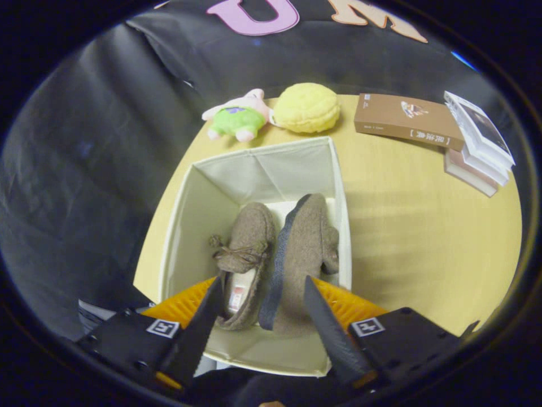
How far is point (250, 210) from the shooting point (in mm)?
306

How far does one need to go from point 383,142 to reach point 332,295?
1.345 ft

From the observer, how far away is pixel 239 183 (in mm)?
295

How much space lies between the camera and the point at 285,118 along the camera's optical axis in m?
0.386

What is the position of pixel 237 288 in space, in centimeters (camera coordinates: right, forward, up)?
(-5.2, 25.9, -15.1)

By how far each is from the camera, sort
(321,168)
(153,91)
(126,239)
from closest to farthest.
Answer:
1. (321,168)
2. (153,91)
3. (126,239)

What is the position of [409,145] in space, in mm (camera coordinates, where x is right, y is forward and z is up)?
(331, 332, 163)

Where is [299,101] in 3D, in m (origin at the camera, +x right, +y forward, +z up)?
(0.064, 0.357, 0.265)

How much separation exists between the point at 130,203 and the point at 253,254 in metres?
0.760

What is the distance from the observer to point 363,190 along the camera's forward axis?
0.319 metres

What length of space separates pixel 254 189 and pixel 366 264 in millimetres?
235

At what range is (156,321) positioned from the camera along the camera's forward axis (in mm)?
60

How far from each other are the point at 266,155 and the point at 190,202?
0.422 ft

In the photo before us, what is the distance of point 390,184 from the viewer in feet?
1.001

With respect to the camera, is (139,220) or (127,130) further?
(139,220)

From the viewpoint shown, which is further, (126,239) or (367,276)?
(126,239)

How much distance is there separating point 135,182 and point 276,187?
0.745 m

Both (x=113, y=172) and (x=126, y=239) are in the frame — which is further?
(x=126, y=239)

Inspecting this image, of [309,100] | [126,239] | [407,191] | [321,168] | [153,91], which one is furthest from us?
[126,239]

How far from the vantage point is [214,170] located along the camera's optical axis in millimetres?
265

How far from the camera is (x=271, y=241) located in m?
0.284

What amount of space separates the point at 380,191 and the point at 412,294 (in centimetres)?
22.2

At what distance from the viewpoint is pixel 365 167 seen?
34.1 centimetres
